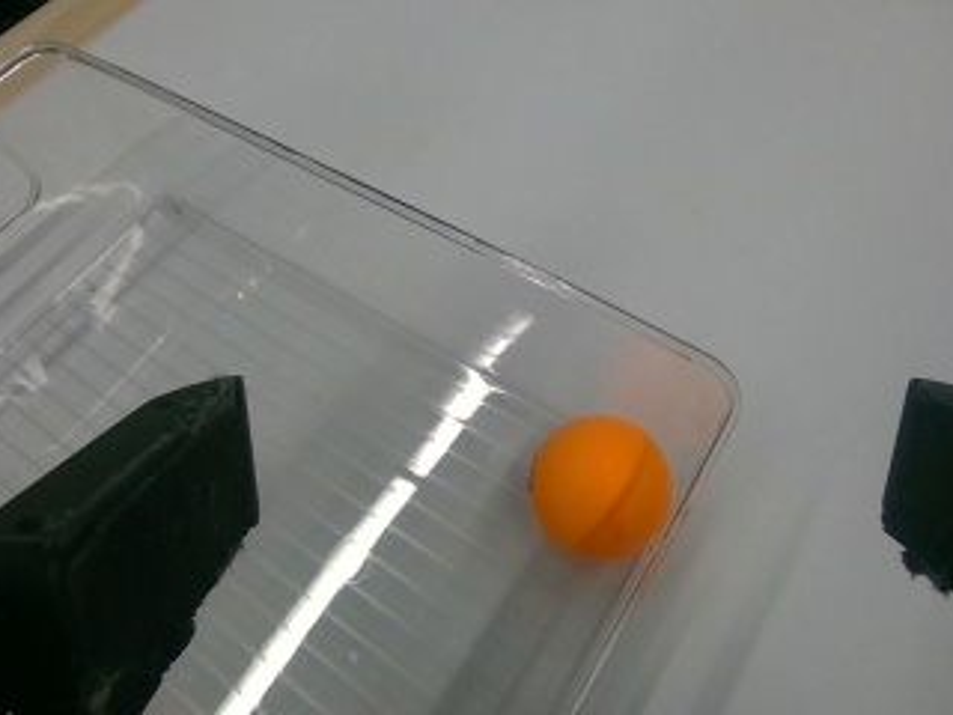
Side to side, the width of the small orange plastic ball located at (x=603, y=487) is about 1.5 inches.
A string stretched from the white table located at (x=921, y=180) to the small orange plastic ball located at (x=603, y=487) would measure 7.9 inches.
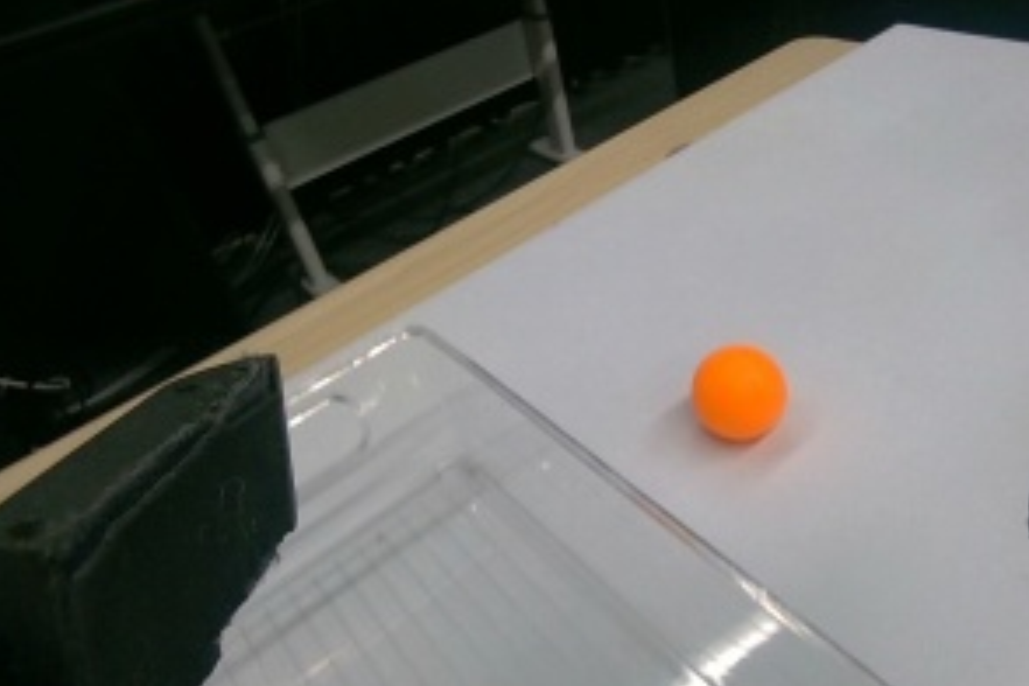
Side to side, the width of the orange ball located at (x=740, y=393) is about 1.6 inches.
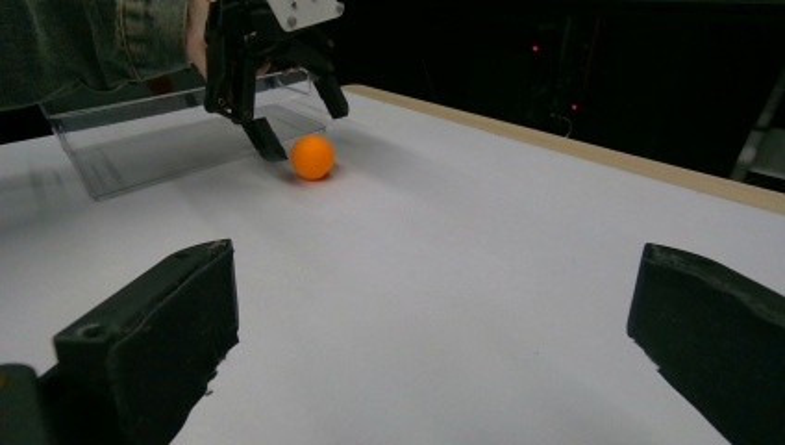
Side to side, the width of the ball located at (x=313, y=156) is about 1.6 inches.
